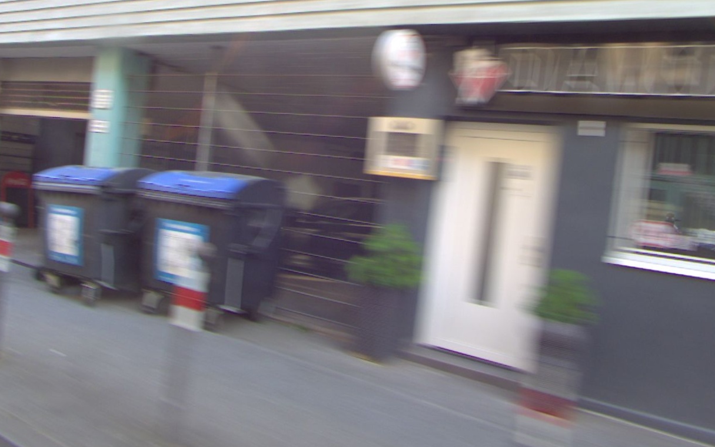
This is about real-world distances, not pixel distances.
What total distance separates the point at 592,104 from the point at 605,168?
50cm

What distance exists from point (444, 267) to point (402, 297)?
634 mm

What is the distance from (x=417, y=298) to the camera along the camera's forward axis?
5258mm

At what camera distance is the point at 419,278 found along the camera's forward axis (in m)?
5.35

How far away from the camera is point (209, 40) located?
637 cm

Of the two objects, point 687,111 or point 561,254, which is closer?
point 687,111

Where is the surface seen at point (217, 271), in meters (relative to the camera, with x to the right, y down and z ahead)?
(-1.29, 0.42, 5.39)

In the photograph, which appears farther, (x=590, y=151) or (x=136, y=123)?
(x=136, y=123)

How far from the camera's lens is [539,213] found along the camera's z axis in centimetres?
504

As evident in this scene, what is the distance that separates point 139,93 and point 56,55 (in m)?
1.53

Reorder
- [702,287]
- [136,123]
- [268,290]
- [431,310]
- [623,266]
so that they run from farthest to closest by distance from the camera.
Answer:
[136,123]
[268,290]
[431,310]
[623,266]
[702,287]

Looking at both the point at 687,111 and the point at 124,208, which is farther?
the point at 124,208

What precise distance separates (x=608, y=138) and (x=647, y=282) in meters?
1.10

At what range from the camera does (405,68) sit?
4.99 m

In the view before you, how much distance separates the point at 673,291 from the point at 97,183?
5.63 m

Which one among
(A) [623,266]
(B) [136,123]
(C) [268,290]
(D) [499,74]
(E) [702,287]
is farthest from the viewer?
(B) [136,123]

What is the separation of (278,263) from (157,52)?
3.19m

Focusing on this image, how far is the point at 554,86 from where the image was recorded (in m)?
4.56

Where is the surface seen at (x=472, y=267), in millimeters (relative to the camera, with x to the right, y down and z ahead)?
(1076, 385, 5383)

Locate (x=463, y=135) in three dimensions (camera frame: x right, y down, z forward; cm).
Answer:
(100, -80, 541)

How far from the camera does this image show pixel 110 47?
23.9 ft

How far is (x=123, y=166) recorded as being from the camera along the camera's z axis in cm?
789

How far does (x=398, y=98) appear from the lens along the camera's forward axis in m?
5.04
